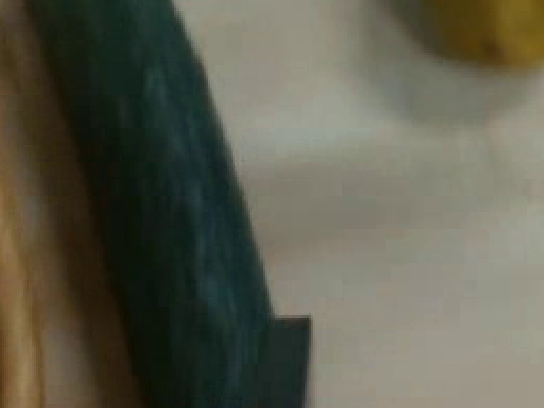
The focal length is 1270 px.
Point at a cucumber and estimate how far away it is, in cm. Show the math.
Position in the image: (127, 70)
Opposite edges: (81, 163), (218, 122)
Size in pixels = √((218 − 81)² + (163 − 122)²) = 143 px
Actual size ≈ 3.8 cm
Distance = focal length × actual size / size in pixels = 1270 × 3.8 / 143 = 33.7 cm
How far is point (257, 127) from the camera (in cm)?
37.4
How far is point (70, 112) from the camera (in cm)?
34.5
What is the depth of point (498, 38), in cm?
35.6
